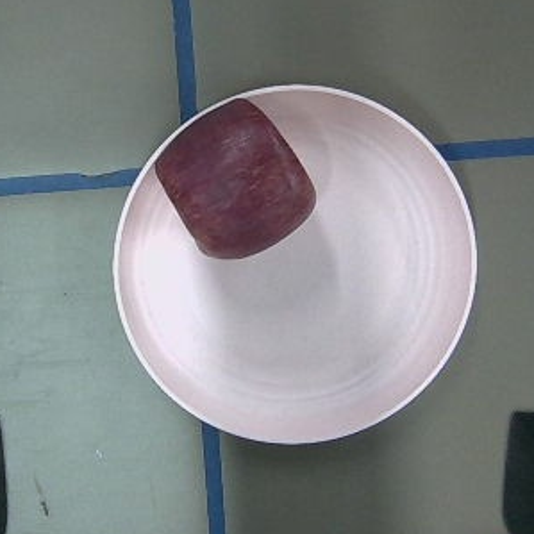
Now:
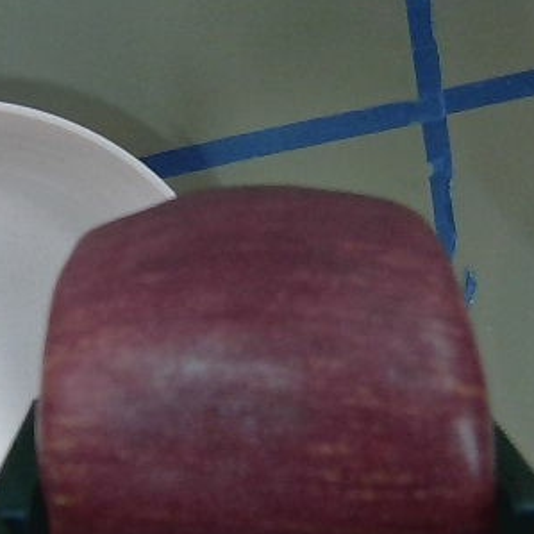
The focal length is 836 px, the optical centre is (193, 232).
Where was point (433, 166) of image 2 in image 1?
out of view
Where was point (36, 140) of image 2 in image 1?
[361, 122]
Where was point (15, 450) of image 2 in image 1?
on the gripper
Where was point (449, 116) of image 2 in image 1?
out of view
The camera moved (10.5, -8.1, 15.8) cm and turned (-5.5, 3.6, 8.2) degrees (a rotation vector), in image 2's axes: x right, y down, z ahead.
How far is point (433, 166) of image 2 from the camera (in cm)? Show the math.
Match in image 1: out of view, so can't triangulate
Depth by eye ≈ 32.6 cm
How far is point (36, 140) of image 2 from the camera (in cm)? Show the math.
Match in image 1: (361, 122)
Lens distortion: small
With the camera's turn undone = (361, 122) rotated by (5.5, -3.6, -8.2) degrees = (286, 21)
Shift in x = 286 − 36 = 250 px
Pixels from centre = 286 − 193 = 93 px
Depth = (focal length × move right − pixels from centre × move ahead) / shift = (836 × 10.5 − 93 × 15.8) / 250 = (8778 − 1469.4) / 250 = 7308.6 / 250 = 29.2 cm
